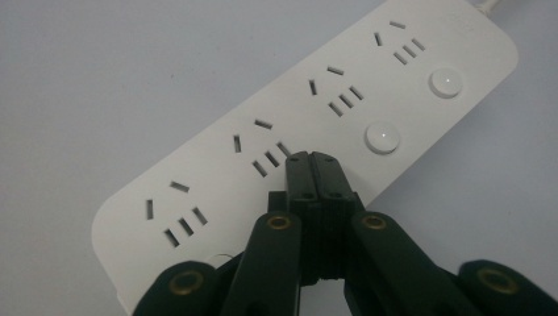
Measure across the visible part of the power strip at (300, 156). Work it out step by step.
True size ~ 20.1 cm
Endpoints: (116, 286), (491, 22)
Size in pixels = sqrt((491 - 116)**2 + (286 - 22)**2) = 459 px
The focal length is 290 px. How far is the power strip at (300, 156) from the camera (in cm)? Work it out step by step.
Distance from the camera = focal length * true size / size in pixels = 290 * 20.1 / 459 = 12.7 cm
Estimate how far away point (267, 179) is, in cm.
11.3
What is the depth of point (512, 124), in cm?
16.0
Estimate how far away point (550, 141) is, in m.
0.16
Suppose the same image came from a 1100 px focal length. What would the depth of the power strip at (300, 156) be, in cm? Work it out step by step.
Distance from the camera = focal length * true size / size in pixels = 1100 * 20.1 / 459 = 48.2 cm
